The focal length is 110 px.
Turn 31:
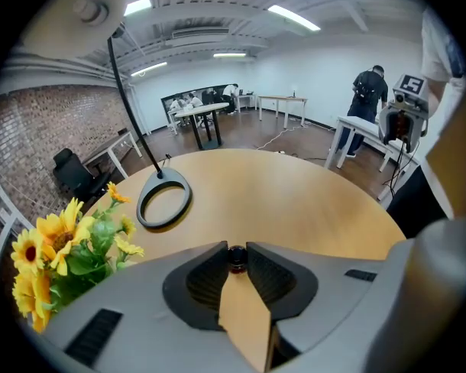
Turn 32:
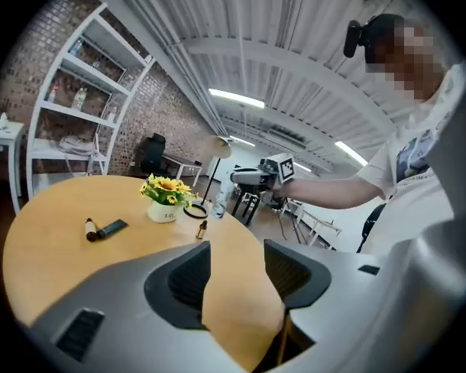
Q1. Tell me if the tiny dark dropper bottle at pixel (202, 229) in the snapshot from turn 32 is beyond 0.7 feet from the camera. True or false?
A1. True

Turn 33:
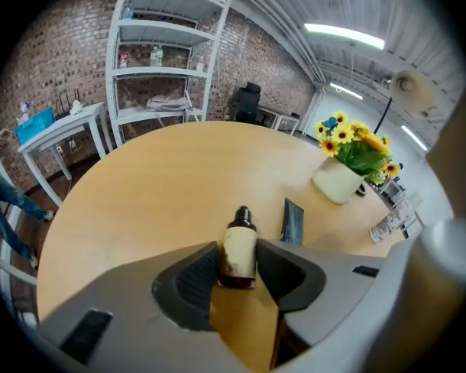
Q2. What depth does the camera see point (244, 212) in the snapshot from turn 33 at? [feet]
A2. 0.4

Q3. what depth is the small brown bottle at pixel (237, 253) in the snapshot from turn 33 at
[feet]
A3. 0.3

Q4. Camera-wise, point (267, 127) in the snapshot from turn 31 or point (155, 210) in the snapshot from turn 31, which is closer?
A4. point (155, 210) in the snapshot from turn 31

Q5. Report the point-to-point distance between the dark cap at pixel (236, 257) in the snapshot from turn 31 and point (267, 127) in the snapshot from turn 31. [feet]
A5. 10.5

